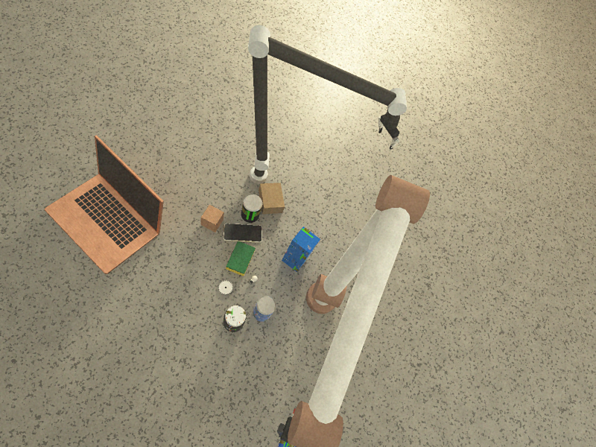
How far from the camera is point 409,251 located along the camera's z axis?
1.689m

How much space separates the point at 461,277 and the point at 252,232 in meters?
0.907

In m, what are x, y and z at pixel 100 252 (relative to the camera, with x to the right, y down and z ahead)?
(-0.697, 0.104, 1.404)

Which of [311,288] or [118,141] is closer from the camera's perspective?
[311,288]

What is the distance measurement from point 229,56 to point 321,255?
108.5 cm

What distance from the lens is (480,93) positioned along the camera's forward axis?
2214 millimetres

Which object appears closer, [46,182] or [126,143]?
[46,182]

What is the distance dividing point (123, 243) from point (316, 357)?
81.0cm

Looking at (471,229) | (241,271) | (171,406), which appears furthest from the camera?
(471,229)

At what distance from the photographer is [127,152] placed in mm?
1603

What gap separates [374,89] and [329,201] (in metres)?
0.623

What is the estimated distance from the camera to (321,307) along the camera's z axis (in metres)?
1.468

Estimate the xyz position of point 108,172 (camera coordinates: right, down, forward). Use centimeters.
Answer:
(-69.6, -18.7, 145.6)

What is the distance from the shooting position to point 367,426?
4.468 feet

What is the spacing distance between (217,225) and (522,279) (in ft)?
4.399

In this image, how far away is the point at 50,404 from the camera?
1.198m

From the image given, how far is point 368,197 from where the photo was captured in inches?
69.34

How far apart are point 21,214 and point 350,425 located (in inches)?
53.93

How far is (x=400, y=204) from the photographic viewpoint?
92.5 centimetres

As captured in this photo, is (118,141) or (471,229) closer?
(118,141)

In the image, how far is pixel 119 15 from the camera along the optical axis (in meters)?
1.896

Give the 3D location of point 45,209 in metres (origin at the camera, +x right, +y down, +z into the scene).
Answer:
(-0.907, -0.050, 1.426)

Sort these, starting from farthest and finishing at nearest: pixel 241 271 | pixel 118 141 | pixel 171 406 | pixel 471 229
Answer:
pixel 471 229
pixel 118 141
pixel 241 271
pixel 171 406
